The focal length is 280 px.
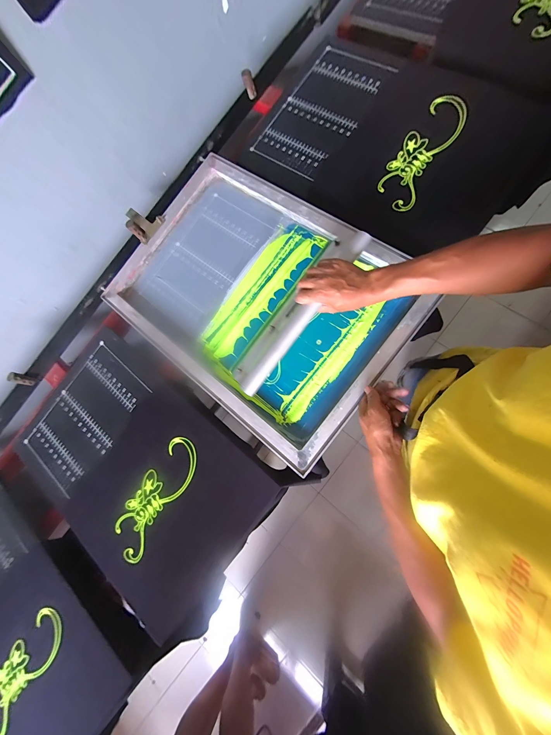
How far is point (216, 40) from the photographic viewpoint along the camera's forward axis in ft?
2.13

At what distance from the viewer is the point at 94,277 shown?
76.2 cm

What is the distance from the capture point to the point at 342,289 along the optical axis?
0.45 meters

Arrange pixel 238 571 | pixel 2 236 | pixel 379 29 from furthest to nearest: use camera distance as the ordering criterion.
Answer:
pixel 238 571 → pixel 379 29 → pixel 2 236

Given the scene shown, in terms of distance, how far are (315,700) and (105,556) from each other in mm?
1858

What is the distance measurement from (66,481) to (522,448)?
844 millimetres

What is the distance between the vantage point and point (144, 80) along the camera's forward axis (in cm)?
61.4

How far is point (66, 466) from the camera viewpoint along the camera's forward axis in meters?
0.66

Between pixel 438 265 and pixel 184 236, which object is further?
pixel 184 236

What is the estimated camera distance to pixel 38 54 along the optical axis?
0.51 meters

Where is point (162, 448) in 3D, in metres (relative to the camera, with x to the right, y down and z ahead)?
(-0.254, 0.181, 0.620)

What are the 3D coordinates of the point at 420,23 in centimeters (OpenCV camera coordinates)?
(33.6, -79.8, 64.1)

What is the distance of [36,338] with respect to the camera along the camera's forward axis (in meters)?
0.76

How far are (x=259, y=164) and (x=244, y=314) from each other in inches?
16.20

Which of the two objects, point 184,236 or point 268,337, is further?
point 184,236

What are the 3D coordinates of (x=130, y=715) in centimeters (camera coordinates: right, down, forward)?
(-64.5, 154.4, 122.6)

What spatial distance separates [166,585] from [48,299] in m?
0.75

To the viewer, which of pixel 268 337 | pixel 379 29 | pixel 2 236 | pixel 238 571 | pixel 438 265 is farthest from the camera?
pixel 238 571

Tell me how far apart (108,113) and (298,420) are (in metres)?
0.81

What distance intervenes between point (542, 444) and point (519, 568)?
0.297 ft

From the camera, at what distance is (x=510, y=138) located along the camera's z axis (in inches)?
23.75

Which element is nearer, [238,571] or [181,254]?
[181,254]

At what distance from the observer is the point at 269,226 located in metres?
0.65
